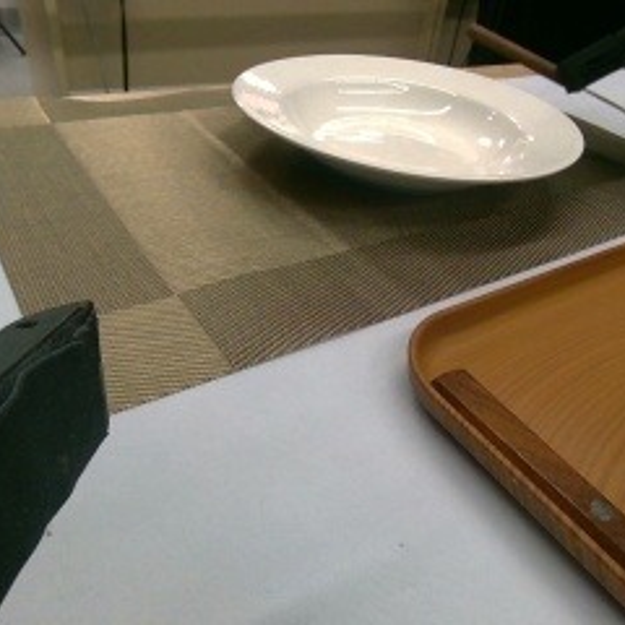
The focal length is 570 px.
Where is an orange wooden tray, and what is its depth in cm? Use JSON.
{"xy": [535, 360], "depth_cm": 21.7}
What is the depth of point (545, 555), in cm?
15.5
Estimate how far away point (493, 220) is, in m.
0.317
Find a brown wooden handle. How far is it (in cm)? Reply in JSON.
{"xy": [542, 467], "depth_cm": 16.3}
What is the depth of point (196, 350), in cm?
20.7
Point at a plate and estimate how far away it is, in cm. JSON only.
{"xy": [415, 123], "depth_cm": 40.1}
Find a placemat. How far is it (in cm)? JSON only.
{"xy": [238, 253], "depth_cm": 26.1}
